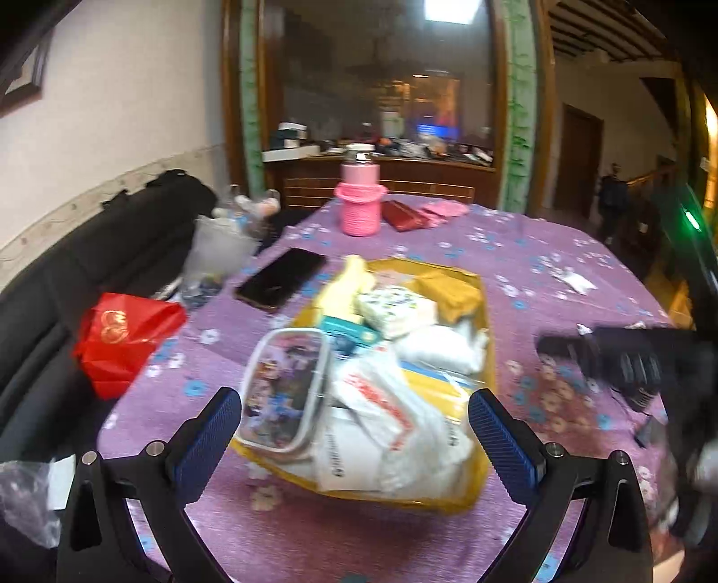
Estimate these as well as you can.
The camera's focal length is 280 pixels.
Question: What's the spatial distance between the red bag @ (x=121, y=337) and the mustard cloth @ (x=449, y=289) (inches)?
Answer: 34.5 inches

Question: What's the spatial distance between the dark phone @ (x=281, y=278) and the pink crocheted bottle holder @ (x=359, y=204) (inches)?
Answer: 8.7 inches

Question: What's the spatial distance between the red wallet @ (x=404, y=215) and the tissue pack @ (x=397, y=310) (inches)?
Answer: 16.4 inches

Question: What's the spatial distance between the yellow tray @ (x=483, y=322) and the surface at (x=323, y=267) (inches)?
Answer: 10.4 inches

